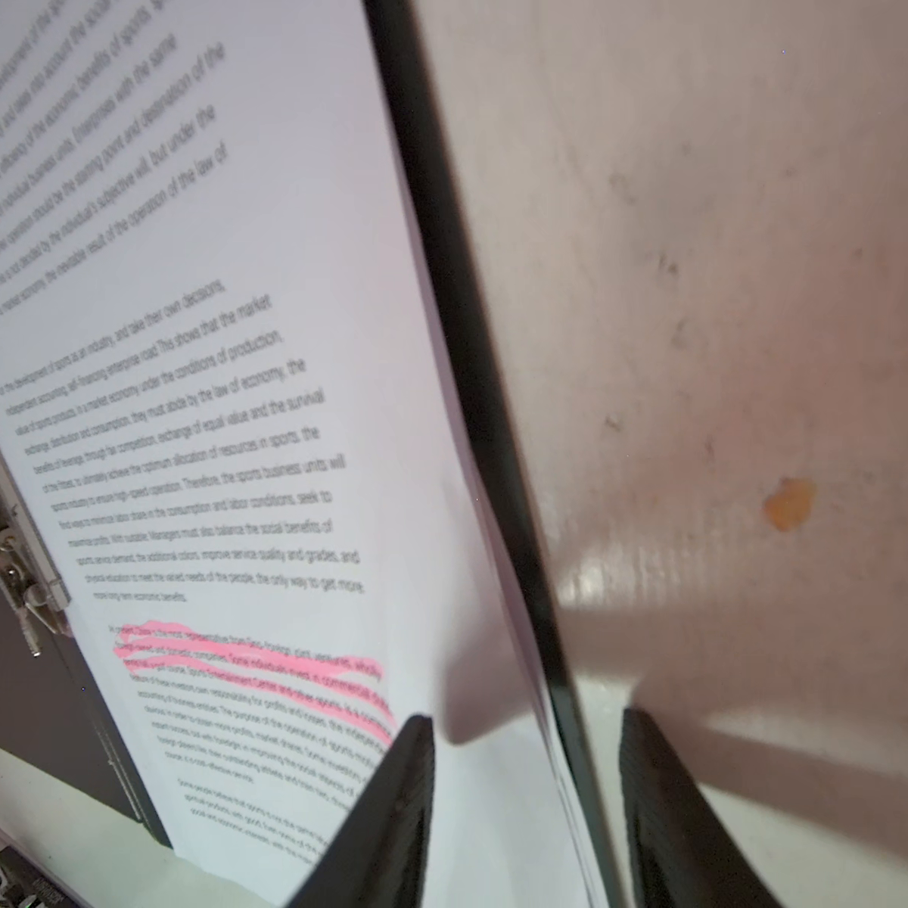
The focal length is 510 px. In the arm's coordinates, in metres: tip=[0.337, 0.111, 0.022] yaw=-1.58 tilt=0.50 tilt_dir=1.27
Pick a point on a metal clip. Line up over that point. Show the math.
Metal clip: pixel (5, 534)
Spot straight below the gripper: (541, 703)
Offset right in the picture ≈ -0.227 m
Offset up in the picture ≈ -0.013 m, ignoring height (the point only appears above the landing spot because of the viewpoint)
Picture right, in the arm's axes = (cos(yaw), sin(yaw)) = (cos(-1.58), sin(-1.58)) = (-0.009, -1.000)
Picture up, in the arm's axes = (-sin(yaw), cos(yaw)) = (1.000, -0.009)
Move = offset right × picture right + offset up × picture up = -0.227 × (-0.009, -1.000) + (-0.013) × (1.000, -0.009) = (-0.011, 0.227) m
Target = tip + move = (0.337, 0.111) + (-0.011, 0.227) = (0.326, 0.338) m
Distance to move = √((-0.011)² + 0.227²) = 0.227 m
Lined up before the move (within 0.02 m)? 0.227 ≥ 0.02, so no
